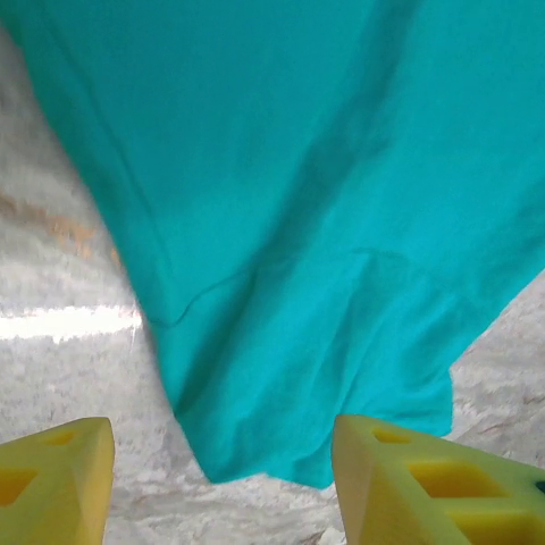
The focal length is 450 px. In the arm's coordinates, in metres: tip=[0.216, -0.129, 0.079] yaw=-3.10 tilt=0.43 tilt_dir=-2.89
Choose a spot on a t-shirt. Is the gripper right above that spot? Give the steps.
T-shirt: at (323, 204)
Where the gripper would land: (141, 315)
Gap right in the picture ≈ 0.068 m
Gap up in the picture ≈ 0.032 m
Picture right, in the arm's axes = (cos(yaw), sin(yaw)) = (cos(-3.10), sin(-3.10)) = (-0.999, -0.042)
Picture up, in the arm's axes = (-sin(yaw), cos(yaw)) = (0.042, -0.999)
Move = gap right * picture right + gap up * picture up = 0.068 * (-0.999, -0.042) + 0.032 * (0.042, -0.999) = (-0.067, -0.035) m
Target = tip + move = (0.216, -0.129) + (-0.067, -0.035) = (0.149, -0.164) m
Distance to move = sqrt((-0.067)^2 + (-0.035)^2) = 0.076 m
Lined up (within 0.02 m)? 0.076 >= 0.02, so no
